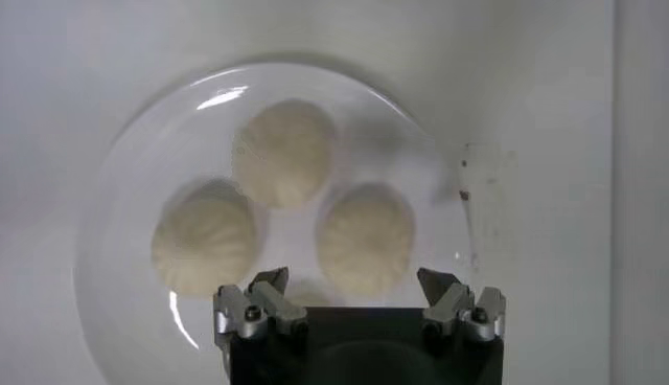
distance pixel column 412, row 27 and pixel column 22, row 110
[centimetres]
34.1 centimetres

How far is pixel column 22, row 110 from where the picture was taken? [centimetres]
28.4 centimetres

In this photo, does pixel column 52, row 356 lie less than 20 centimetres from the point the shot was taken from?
no

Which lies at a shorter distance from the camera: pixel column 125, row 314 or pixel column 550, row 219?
pixel column 125, row 314

